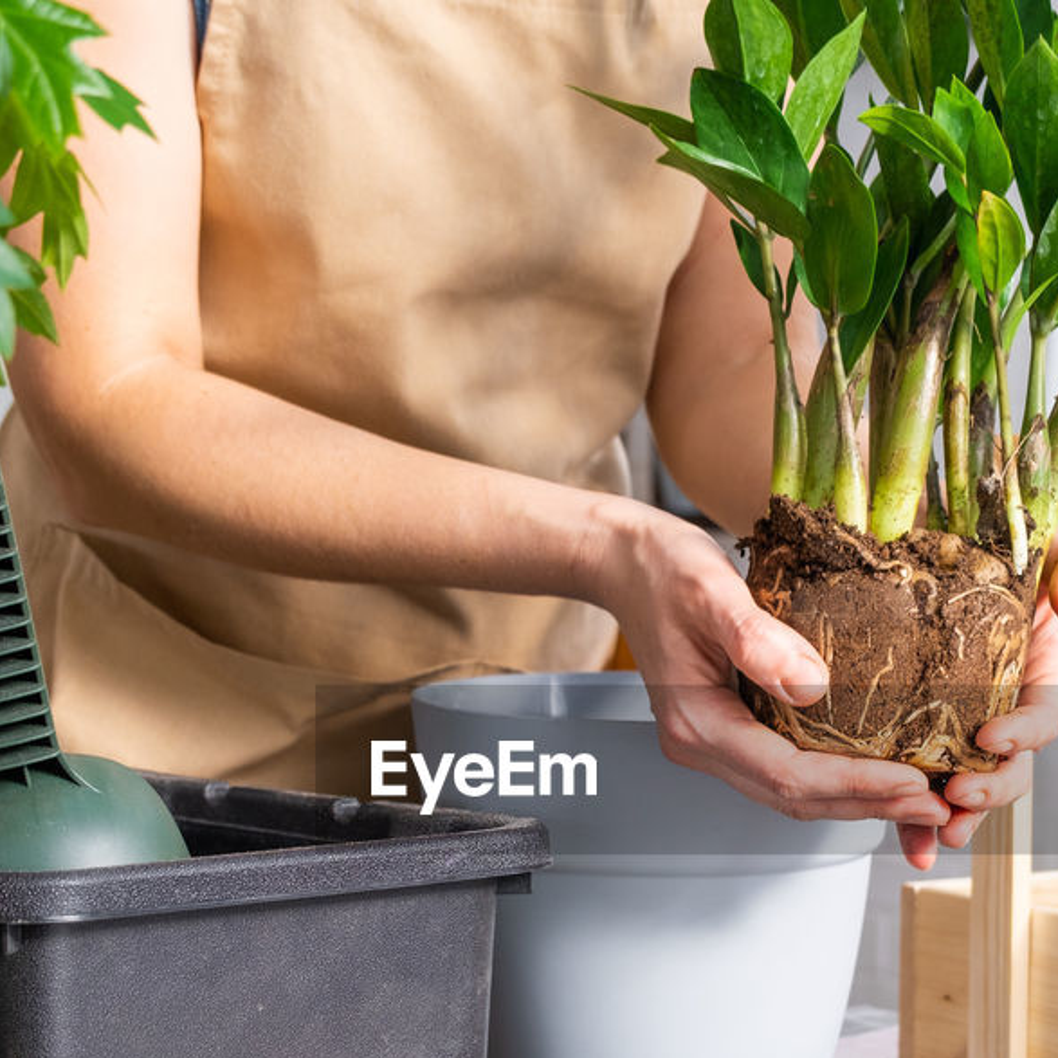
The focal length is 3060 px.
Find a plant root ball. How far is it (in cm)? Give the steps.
Location: (893, 638)
Endpoints: (750, 541), (1006, 712)
Apparent span = √((1006 - 750)² + (712 - 541)²) = 308 px
True span ≈ 11.7 cm
Distance = focal length · true span / apparent span = 3060 · 11.7 / 308 = 116.2 cm
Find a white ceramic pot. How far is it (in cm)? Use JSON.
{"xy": [653, 947], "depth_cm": 118.4}
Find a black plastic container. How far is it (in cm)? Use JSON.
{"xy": [143, 1053], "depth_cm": 98.8}
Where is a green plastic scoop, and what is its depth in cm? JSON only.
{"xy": [11, 698], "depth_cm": 100.2}
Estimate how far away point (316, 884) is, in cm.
100.5
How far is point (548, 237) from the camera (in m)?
1.426
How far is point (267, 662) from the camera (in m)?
1.456
